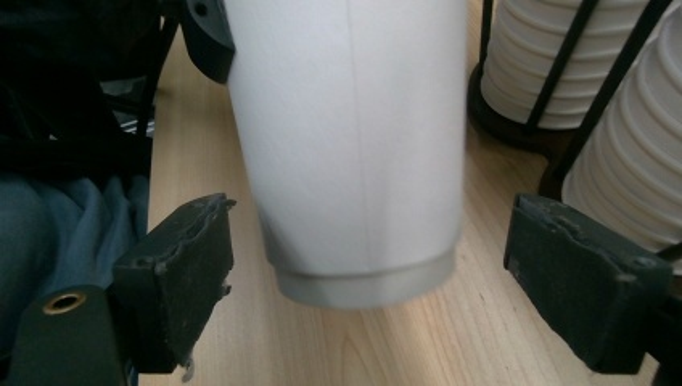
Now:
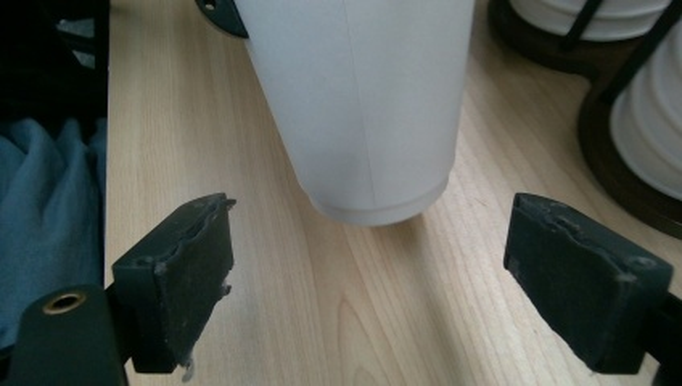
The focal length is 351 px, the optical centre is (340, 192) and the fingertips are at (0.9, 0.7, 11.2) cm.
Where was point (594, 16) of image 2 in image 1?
[544, 111]
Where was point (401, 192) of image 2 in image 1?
[402, 249]
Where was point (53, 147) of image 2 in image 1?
[103, 201]
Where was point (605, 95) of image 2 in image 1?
[557, 173]
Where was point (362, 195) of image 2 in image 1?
[357, 252]
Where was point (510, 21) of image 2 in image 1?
[484, 111]
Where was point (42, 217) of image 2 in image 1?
[96, 262]
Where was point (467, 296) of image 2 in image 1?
[450, 336]
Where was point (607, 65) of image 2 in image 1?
[558, 146]
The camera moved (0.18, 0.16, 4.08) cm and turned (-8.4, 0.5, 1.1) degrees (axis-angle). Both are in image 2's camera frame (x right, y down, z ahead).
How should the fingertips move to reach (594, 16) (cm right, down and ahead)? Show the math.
Match in image 1: (544, 111)
Lens distortion: small
With the camera's turn undone = (544, 111) rotated by (8.4, -0.5, -1.1) degrees = (547, 51)
Shift in x = 547 - 594 = -47 px
Pixels from centre = 547 - 340 = 207 px
Depth = (focal length × move right - pixels from centre × move ahead) / shift = (351 × 0.18 - 207 × 4.08) / (-47) = (63.18 - 844.56) / (-47) = -781.38 / (-47) = 16.6 cm
Right of the camera ≈ 12.2 cm
Down from the camera ≈ -8.4 cm
Offset = (right, down, depth) - fingertips = (12.2, -8.4, 16.6) - (0.9, 0.7, 11.2) = (11.3, -9.1, 5.4) cm
Would the fingertips close on that exact spot? no
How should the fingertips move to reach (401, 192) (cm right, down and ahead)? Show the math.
Match in image 1: (402, 249)
Lens distortion: small
With the camera's turn undone = (402, 249) rotated by (8.4, -0.5, -1.1) degrees = (399, 196)
Shift in y = 196 - 192 = 4 px, too small to triangulate
Depth by eye ≈ 12.2 cm
Right of the camera = (x - centre x) × depth / focal length = (401 - 340) × 12.2 / 351 = 2.1 cm
Down from the camera = (y - centre y) × depth / focal length = (192 - 192) × 12.2 / 351 = 0.0 cm
Offset = (right, down, depth) - fingertips = (2.1, 0.0, 12.2) - (0.9, 0.7, 11.2) = (1.2, -0.7, 1.0) cm
Would the fingertips close on that exact spot? maybe
